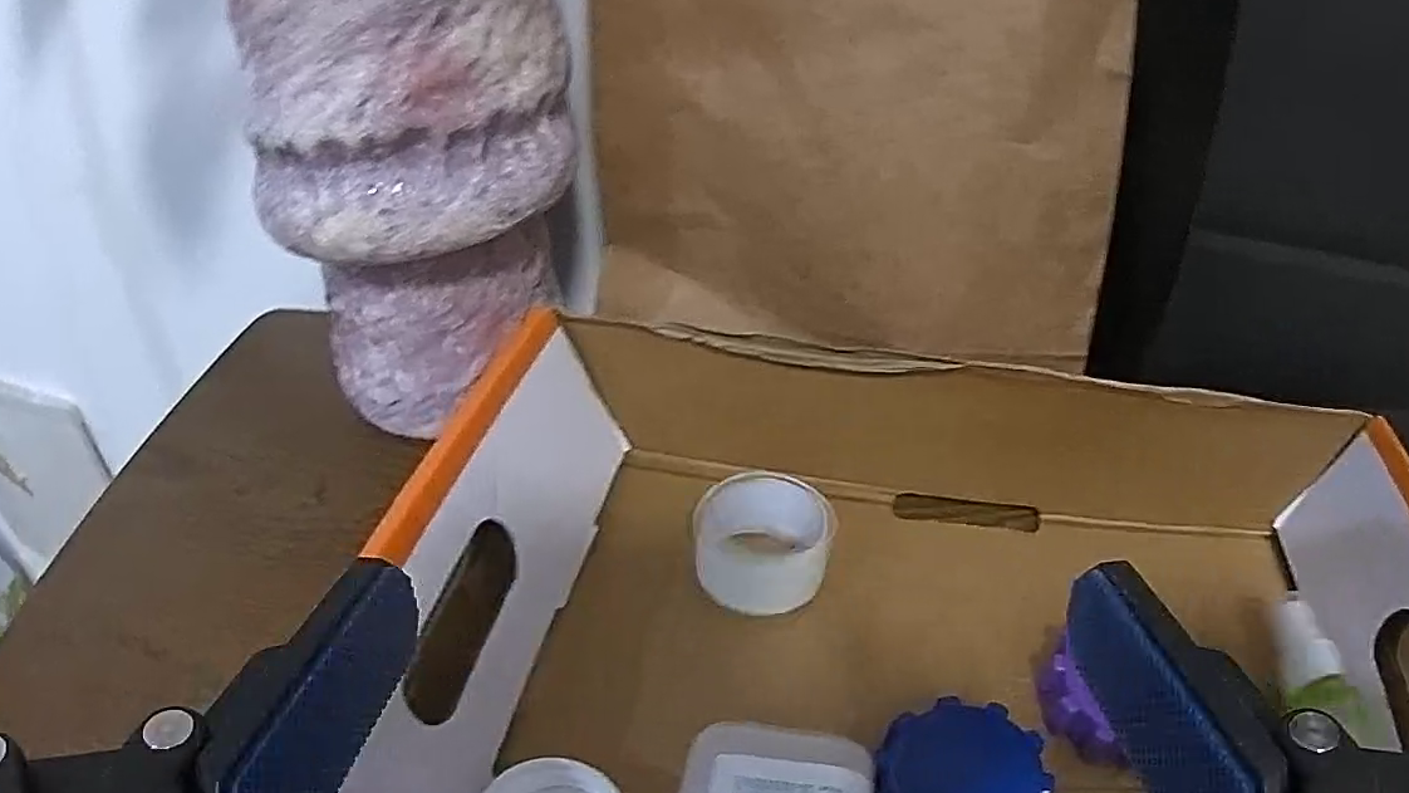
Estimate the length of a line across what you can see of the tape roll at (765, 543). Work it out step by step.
Real size: about 4.8 cm
Opposite edges: (764, 473), (764, 617)
Size in the image = 617 - 473 = 144 px
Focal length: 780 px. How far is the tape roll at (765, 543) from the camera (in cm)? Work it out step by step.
Depth = focal length * real size / size in the image = 780 * 4.8 / 144 = 26.0 cm
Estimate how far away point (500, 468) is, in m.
0.221
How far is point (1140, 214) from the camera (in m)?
0.248
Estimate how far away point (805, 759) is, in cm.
13.9
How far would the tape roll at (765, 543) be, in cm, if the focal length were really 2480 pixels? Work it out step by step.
Depth = focal length * real size / size in the image = 2480 * 4.8 / 144 = 82.7 cm
